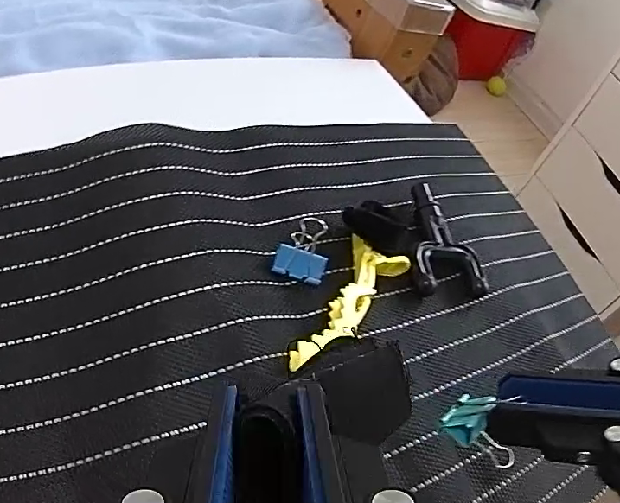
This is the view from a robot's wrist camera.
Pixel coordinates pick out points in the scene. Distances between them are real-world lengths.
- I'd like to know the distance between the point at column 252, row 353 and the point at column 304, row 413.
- about 13.2 centimetres
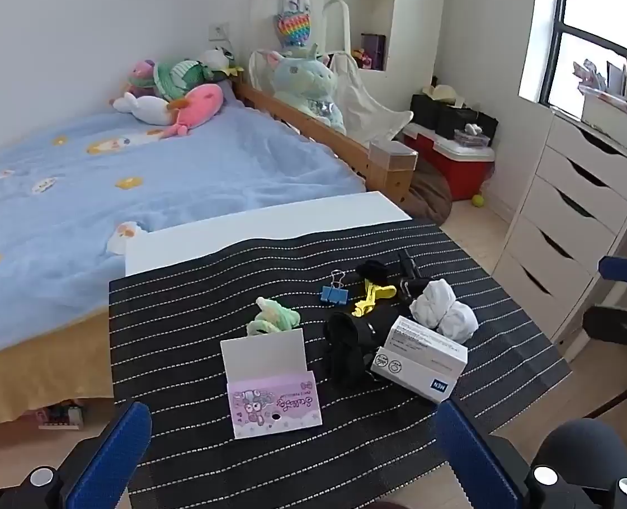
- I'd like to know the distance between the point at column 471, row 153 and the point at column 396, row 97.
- about 47.1 centimetres
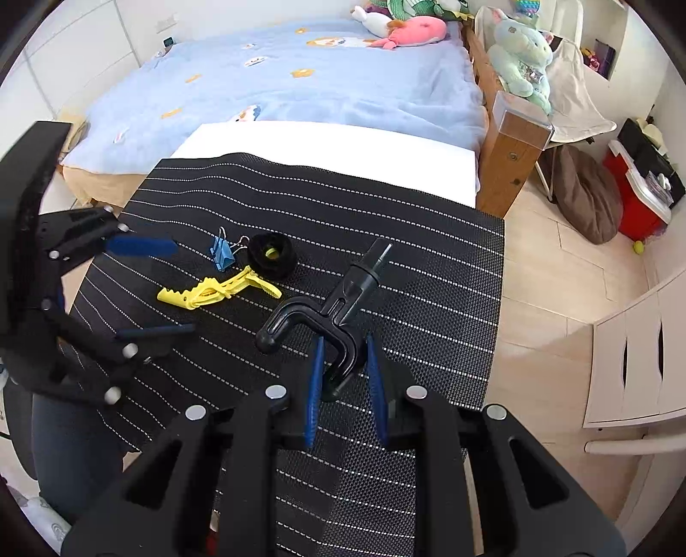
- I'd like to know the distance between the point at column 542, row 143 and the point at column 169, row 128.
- about 70.9 centimetres
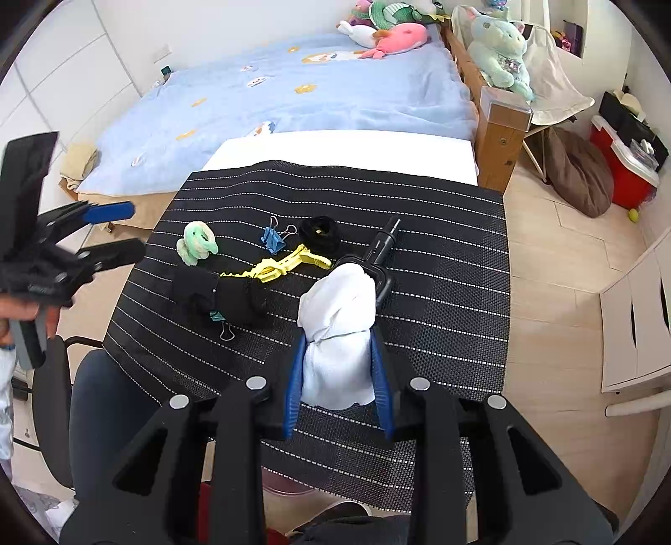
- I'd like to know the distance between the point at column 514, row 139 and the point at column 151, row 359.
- about 50.8 centimetres
